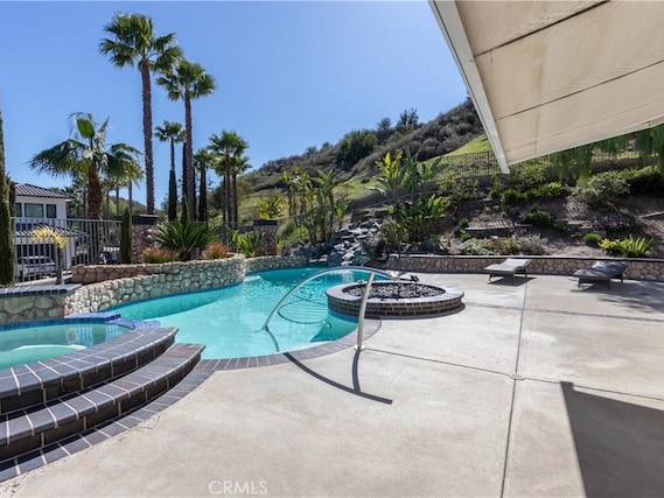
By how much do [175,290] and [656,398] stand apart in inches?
446

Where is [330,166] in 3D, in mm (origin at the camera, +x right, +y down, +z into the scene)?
(-86, -11345, 47949)

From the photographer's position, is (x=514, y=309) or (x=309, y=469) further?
(x=514, y=309)

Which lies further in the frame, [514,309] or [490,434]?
[514,309]

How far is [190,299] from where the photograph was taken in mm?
10820

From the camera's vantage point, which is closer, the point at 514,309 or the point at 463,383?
the point at 463,383

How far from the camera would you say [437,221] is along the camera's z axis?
17597 millimetres

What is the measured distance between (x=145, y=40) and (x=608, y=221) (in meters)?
22.3

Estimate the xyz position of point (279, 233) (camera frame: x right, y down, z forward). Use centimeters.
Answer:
(-322, -94, 2180)

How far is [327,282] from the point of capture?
540 inches

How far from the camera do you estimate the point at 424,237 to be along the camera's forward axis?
16.7 metres

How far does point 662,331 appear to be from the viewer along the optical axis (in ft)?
16.7

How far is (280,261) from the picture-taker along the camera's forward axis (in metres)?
17.8

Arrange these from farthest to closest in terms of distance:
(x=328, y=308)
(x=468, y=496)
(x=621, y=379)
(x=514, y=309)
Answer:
(x=328, y=308), (x=514, y=309), (x=621, y=379), (x=468, y=496)

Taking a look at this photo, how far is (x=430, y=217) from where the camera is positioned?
54.6 feet

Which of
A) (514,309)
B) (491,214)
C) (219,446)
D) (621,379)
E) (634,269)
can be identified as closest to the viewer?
(219,446)

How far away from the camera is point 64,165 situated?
510 inches

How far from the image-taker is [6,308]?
22.3 ft

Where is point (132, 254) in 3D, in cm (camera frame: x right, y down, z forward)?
(-629, 19, 1132)

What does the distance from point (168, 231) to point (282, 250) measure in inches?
312

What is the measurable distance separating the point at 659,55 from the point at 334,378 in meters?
4.07

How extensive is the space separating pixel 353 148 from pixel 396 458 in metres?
45.8

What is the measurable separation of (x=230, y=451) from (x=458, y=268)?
40.5 feet
